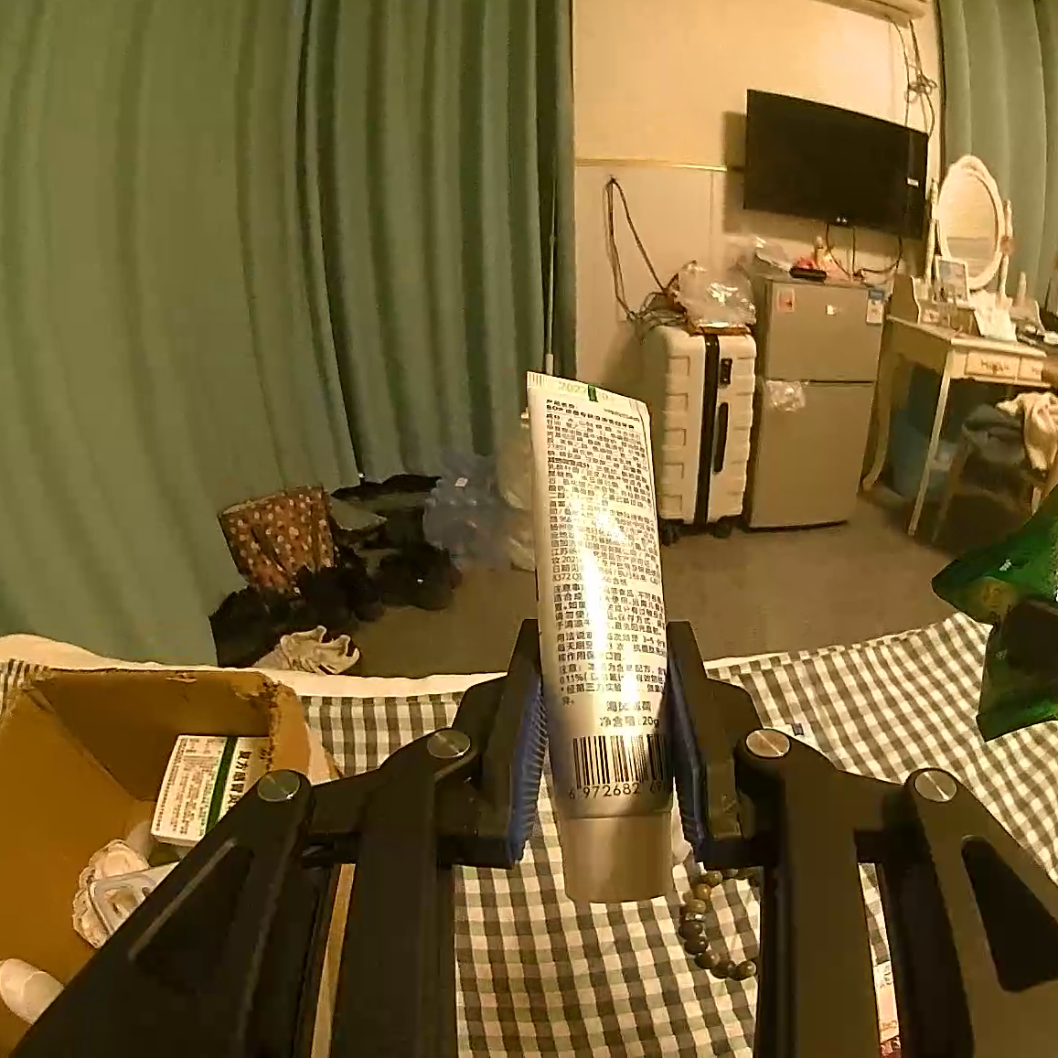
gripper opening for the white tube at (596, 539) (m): 0.023
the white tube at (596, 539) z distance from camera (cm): 10.9
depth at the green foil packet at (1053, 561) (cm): 12.8
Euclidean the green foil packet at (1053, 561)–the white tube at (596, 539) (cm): 13.8
